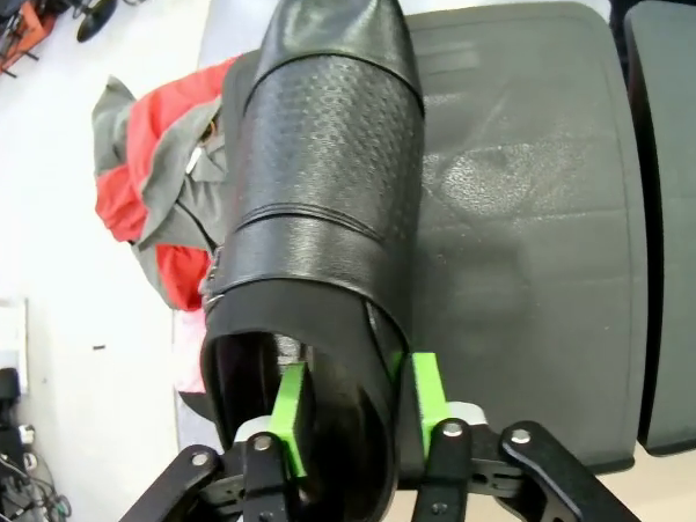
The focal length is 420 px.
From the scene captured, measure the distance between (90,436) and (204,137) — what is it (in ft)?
5.577

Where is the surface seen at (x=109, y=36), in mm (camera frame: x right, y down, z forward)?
(-1326, -1245, 1832)

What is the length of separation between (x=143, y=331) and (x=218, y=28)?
1.297 meters

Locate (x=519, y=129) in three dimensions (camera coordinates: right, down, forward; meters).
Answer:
(0.081, -0.063, 0.181)

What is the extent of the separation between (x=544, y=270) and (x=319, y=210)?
0.390 feet

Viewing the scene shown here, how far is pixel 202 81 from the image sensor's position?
0.499m

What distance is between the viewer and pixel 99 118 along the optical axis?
2.001 ft

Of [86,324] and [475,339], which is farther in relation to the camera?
[86,324]

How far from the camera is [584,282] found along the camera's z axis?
0.181 meters

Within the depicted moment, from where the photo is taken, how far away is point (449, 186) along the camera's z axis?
19.4cm

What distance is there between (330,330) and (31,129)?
9.100ft

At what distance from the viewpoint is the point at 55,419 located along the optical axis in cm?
159.7

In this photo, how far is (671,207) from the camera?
16.4 cm

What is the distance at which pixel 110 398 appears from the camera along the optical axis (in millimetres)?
1474

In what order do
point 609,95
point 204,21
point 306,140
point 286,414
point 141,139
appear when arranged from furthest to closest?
point 204,21, point 141,139, point 609,95, point 306,140, point 286,414

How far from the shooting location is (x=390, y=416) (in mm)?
124

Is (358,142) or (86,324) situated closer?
(358,142)

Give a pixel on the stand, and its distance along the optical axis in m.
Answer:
[518, 215], 0.187 m
